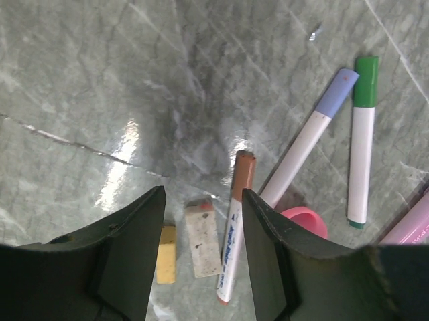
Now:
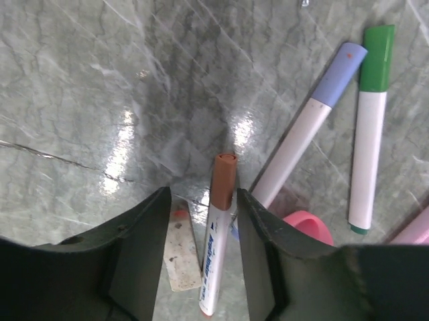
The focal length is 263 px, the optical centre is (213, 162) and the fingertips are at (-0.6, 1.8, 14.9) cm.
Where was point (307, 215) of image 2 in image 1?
[305, 210]
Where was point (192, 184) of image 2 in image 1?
[217, 180]
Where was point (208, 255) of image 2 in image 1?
[228, 244]
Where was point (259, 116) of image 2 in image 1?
[274, 125]
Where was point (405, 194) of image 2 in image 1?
[395, 195]
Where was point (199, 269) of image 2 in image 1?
[219, 257]
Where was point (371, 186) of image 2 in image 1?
[365, 187]
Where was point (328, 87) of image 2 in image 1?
[328, 102]
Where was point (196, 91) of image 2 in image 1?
[225, 104]
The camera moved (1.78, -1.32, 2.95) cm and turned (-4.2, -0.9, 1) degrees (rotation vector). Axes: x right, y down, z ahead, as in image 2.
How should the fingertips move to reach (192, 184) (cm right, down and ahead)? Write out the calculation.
In image 1: (217, 180)
Lens distortion: small
Without the rotation = (217, 180) rotated by (4.2, 0.9, -1) degrees = (221, 161)
Parallax in x = 221 - 192 = 29 px
Pixels from centre = 221 - 213 = 8 px
Depth = (focal length * move right - pixels from centre * move ahead) / parallax = (263 * 1.78 - 8 * 2.95) / 29 = (468.14 - 23.6) / 29 = 444.54 / 29 = 15.3 cm
Right of the camera = (x - centre x) * depth / focal length = (192 - 213) * 15.3 / 263 = -1.2 cm
Down from the camera = (y - centre y) * depth / focal length = (184 - 162) * 15.3 / 263 = 1.3 cm
Offset = (right, down, depth) - fingertips = (-1.2, 1.3, 15.3) - (-0.6, 1.8, 14.9) = (-0.6, -0.5, 0.4) cm
Would closing now pinch that exact spot? maybe
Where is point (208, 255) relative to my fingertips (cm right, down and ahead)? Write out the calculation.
In image 1: (228, 244)
Lens distortion: small
Without the rotation = (228, 244) rotated by (4.2, 0.9, -1) degrees = (233, 223)
Parallax in y = 223 - 255 = -32 px
Pixels from centre = 223 - 162 = 61 px
Depth = (focal length * move down - pixels from centre * move ahead) / parallax = (263 * (-1.32) - 61 * 2.95) / (-32) = (-347.16 - 179.95) / (-32) = -527.11 / (-32) = 16.5 cm
Right of the camera = (x - centre x) * depth / focal length = (208 - 213) * 16.5 / 263 = -0.3 cm
Down from the camera = (y - centre y) * depth / focal length = (255 - 162) * 16.5 / 263 = 5.8 cm
Offset = (right, down, depth) - fingertips = (-0.3, 5.8, 16.5) - (-0.6, 1.8, 14.9) = (0.3, 4.0, 1.6) cm
Would closing now pinch that exact spot? no
